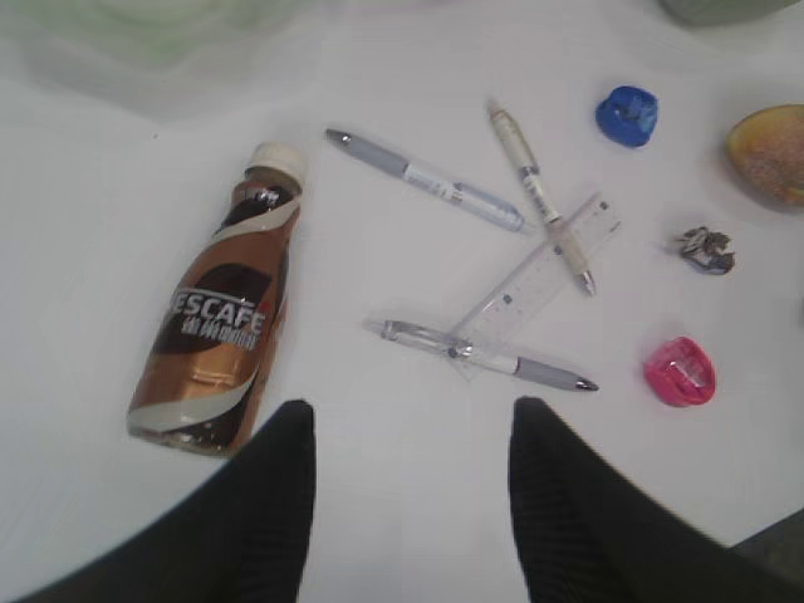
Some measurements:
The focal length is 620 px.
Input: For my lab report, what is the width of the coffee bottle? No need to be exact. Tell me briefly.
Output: The coffee bottle is approximately 5 cm in width.
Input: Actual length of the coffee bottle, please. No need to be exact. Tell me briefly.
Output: The maximum extent of the coffee bottle is roughly 17 cm.
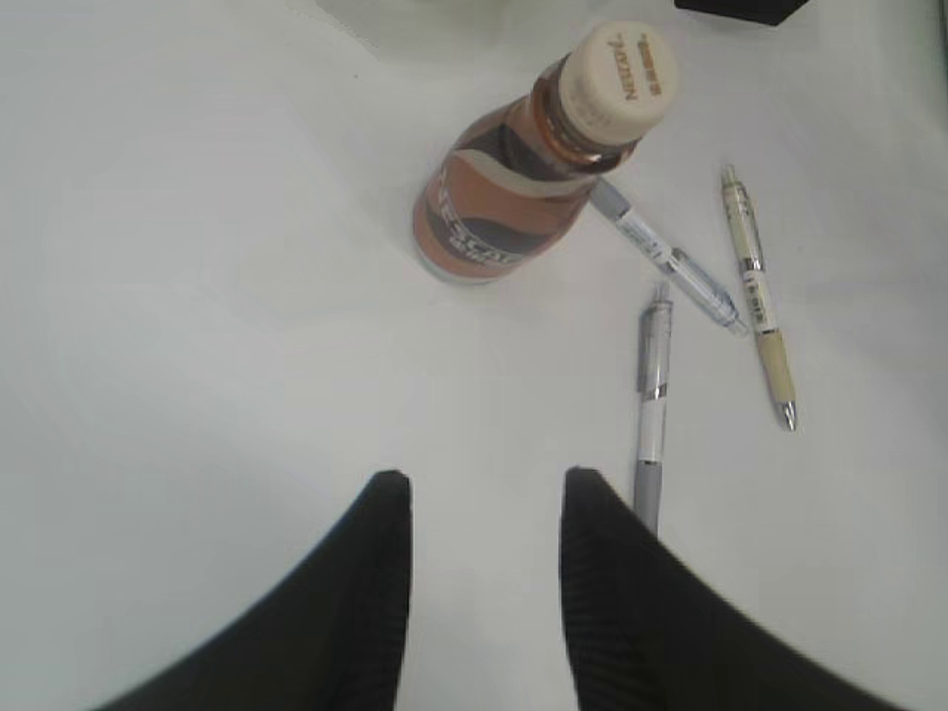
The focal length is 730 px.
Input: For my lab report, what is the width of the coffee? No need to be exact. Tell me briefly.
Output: The coffee is approximately 5 cm in width.
